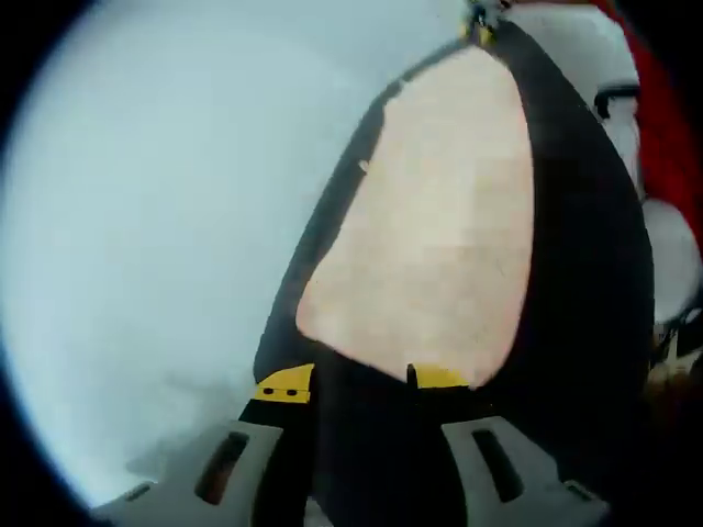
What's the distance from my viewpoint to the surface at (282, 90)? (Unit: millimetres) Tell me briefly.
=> Estimated at 626 mm.
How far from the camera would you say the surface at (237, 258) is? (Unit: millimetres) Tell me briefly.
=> The camera is 562 mm from the surface at (237, 258).
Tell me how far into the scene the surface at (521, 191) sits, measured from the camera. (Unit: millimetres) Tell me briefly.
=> The surface at (521, 191) sits about 148 mm away.
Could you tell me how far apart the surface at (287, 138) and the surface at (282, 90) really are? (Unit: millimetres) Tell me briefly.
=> Straight line: 225 mm.
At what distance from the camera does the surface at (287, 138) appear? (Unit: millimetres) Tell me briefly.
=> I'd estimate 642 mm.
